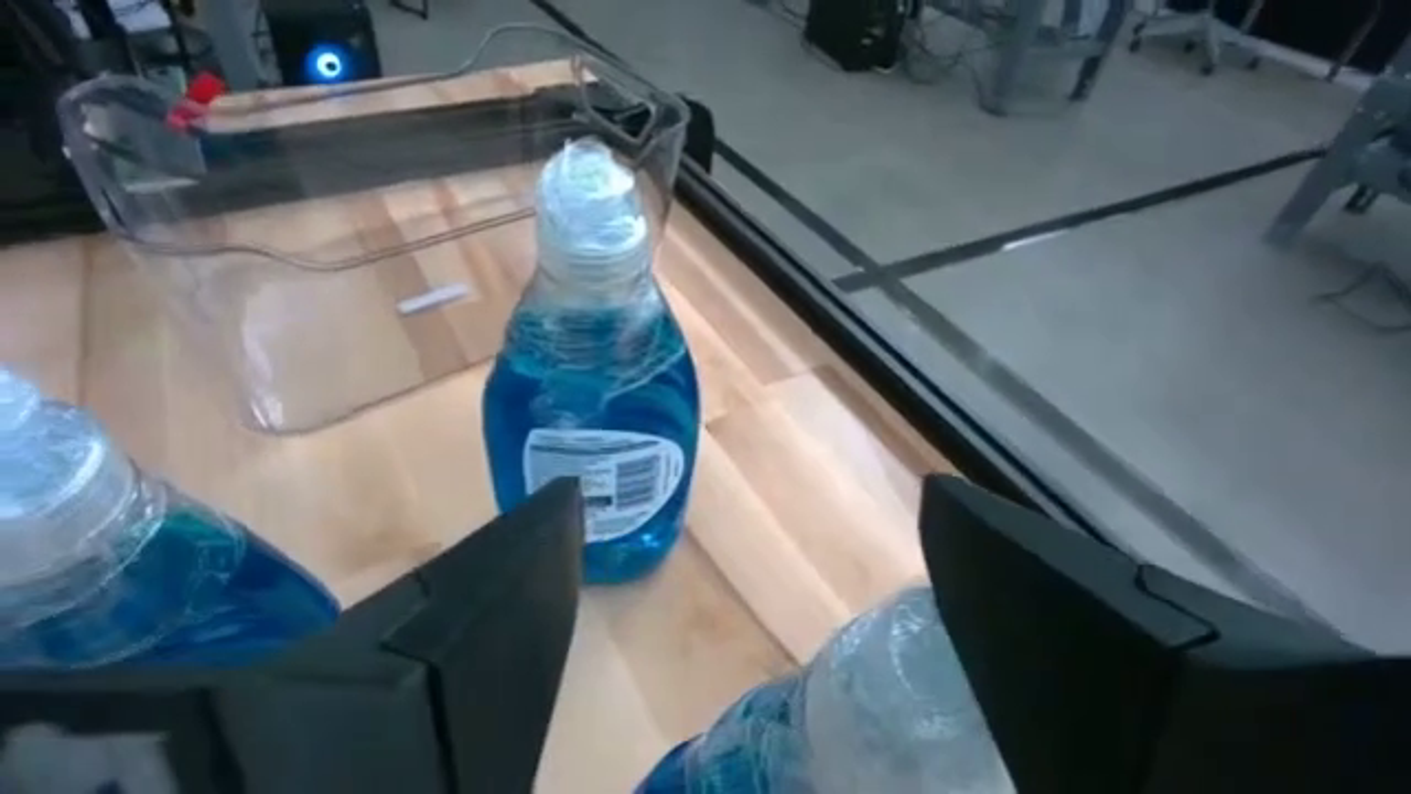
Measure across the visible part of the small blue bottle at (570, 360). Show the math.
Actual span ≈ 6.0 cm
Edges: (497, 360), (691, 360)
Span in pixels = 691 - 497 = 194 px
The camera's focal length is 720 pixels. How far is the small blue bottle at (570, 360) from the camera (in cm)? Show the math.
Depth = focal length * actual span / span in pixels = 720 * 6.0 / 194 = 22.3 cm
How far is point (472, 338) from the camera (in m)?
0.377
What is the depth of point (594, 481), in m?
0.240
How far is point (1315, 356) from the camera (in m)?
1.892
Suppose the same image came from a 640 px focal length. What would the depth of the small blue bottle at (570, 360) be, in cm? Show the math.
Depth = focal length * actual span / span in pixels = 640 * 6.0 / 194 = 19.8 cm
